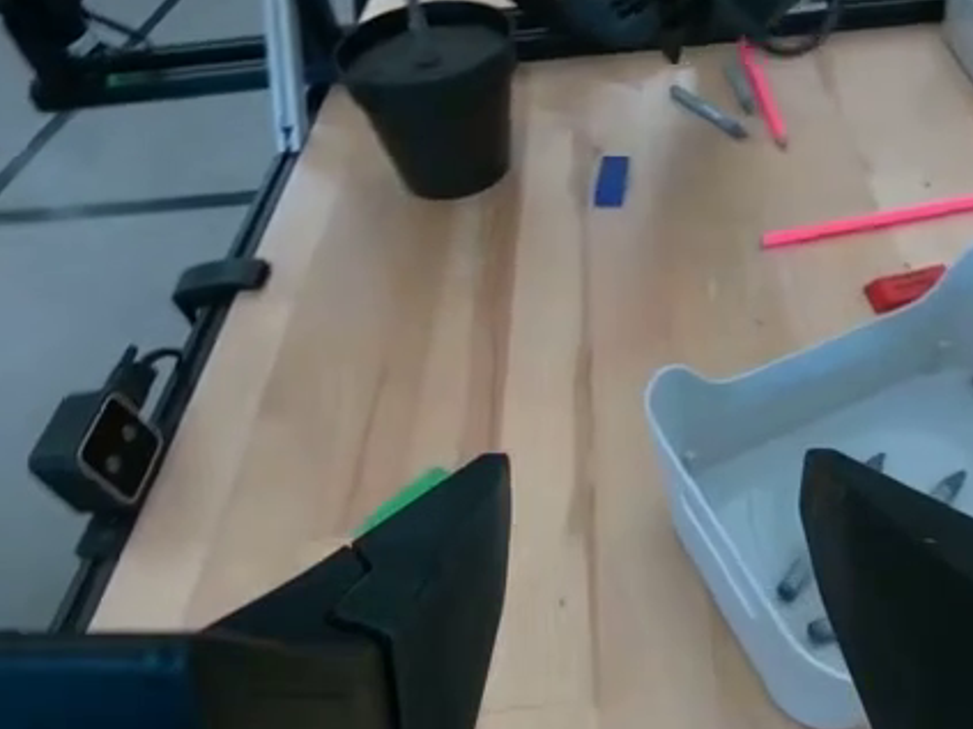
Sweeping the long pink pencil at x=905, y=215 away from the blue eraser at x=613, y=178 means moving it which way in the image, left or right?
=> right
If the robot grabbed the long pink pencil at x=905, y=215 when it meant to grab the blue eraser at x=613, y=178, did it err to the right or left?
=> right
